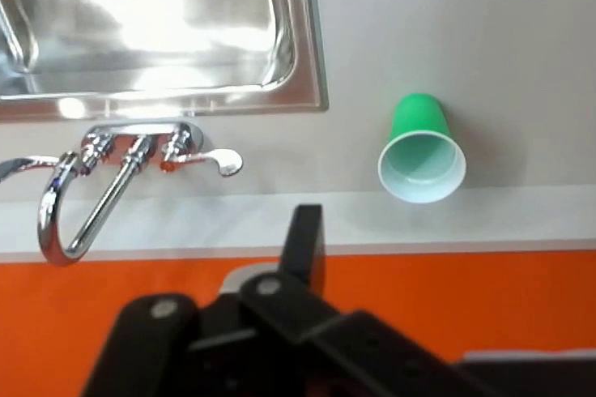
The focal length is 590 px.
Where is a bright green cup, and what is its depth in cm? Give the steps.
Location: (419, 117)
Edges: (394, 111), (438, 200)
Size in the image = sqrt((438 - 394)**2 + (200 - 111)**2) = 99 px
Real size ~ 11.6 cm
Depth = focal length * real size / size in the image = 590 * 11.6 / 99 = 69.1 cm
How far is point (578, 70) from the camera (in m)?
0.683
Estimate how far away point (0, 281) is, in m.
0.723
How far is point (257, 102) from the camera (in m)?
0.723
